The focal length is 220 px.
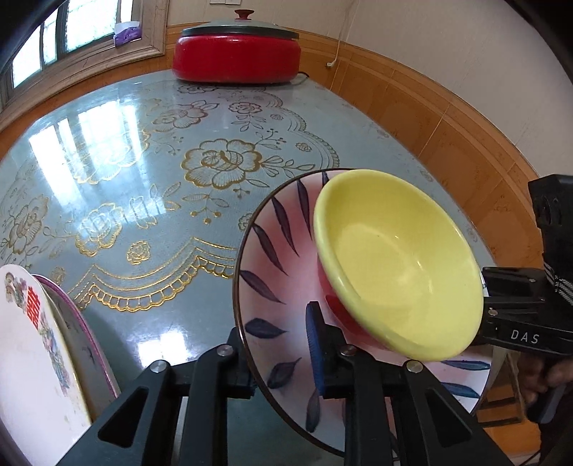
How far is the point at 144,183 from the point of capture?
0.568ft

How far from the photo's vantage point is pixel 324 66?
41.89 inches

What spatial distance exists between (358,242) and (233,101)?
0.334m

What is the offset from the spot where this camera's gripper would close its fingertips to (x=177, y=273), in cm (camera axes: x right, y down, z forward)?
(-7.4, -1.9, 0.6)

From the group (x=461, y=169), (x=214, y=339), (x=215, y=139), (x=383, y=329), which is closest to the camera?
(x=383, y=329)

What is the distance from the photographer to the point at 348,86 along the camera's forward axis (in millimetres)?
1081

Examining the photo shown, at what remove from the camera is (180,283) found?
0.133 metres

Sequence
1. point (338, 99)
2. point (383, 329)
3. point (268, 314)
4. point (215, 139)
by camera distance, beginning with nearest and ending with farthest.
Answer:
point (383, 329) → point (268, 314) → point (215, 139) → point (338, 99)

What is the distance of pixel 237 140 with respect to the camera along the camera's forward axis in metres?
0.235

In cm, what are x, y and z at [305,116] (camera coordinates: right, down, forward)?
(3.3, -22.2, 31.6)

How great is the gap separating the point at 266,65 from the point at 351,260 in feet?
1.439

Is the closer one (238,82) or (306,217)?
(306,217)

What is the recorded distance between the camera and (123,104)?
0.902 ft

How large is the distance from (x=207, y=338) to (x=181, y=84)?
51.5 centimetres

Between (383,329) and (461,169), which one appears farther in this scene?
(461,169)

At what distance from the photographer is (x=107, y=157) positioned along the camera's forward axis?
18.5cm

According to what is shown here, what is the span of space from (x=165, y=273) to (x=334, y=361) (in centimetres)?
12.1

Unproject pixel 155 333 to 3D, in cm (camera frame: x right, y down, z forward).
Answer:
(-8.0, 5.1, 11.2)

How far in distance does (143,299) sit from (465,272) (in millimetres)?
211

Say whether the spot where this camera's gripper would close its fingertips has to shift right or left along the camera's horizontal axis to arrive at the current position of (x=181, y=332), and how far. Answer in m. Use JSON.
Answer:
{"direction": "left", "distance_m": 0.063}

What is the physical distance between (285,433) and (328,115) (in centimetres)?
43.4

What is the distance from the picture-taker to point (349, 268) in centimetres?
12.4

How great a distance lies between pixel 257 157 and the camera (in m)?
0.222

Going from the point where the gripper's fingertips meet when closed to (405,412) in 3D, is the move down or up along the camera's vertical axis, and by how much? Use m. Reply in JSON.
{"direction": "down", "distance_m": 0.017}

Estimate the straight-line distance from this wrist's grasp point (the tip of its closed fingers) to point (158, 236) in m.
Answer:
0.108

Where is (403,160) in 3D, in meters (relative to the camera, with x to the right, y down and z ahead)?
(0.185, -0.142, 0.290)
